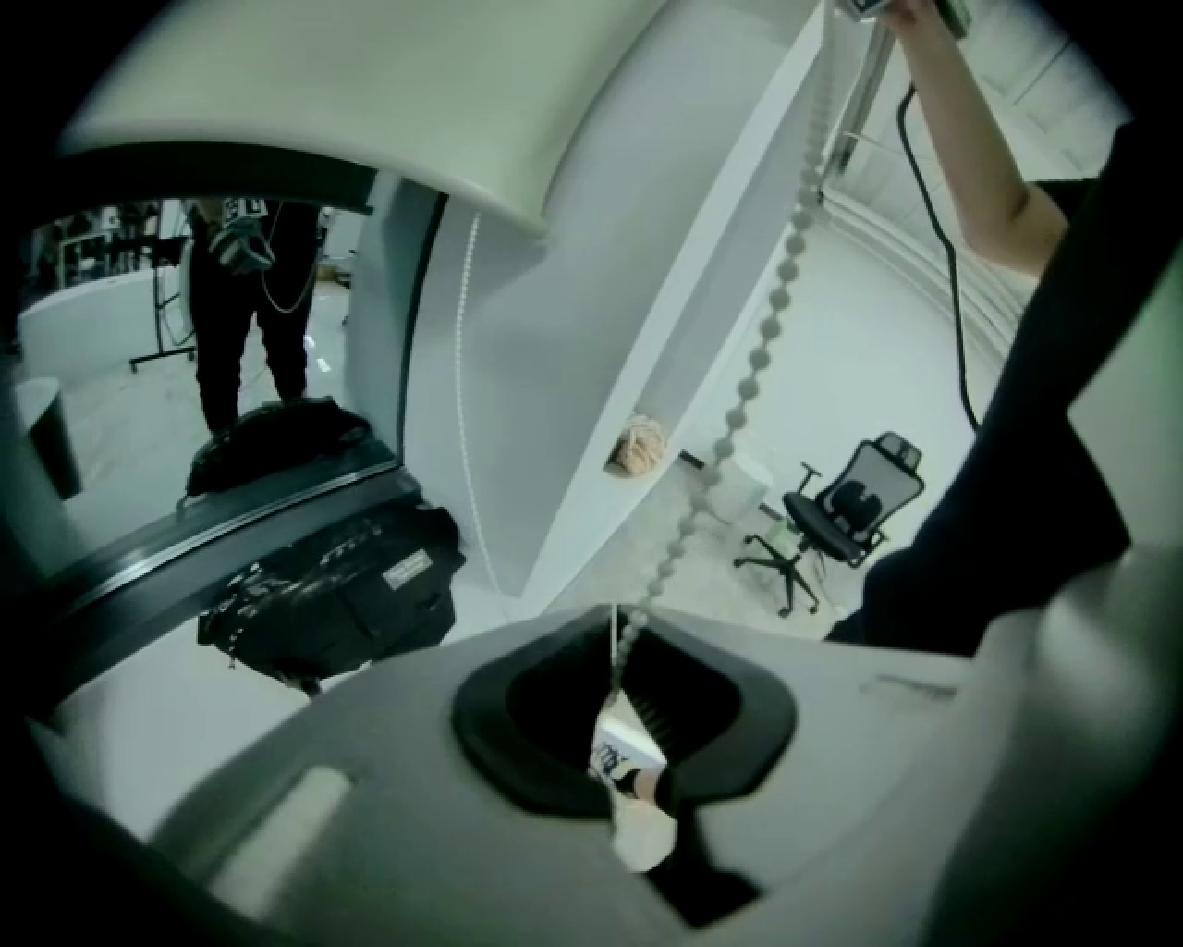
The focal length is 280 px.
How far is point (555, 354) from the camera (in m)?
0.27
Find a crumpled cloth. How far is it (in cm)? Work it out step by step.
Pixel: (644, 442)
Edge pixels: (626, 475), (653, 420)
Apparent span = √((653 - 626)² + (475 - 420)²) = 61 px
True span ≈ 21.4 cm
Distance from the camera = focal length × true span / apparent span = 280 × 21.4 / 61 = 98.2 cm
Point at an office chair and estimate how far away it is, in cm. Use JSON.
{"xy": [843, 518], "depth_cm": 149.9}
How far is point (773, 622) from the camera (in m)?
1.42
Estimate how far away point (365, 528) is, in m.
0.29
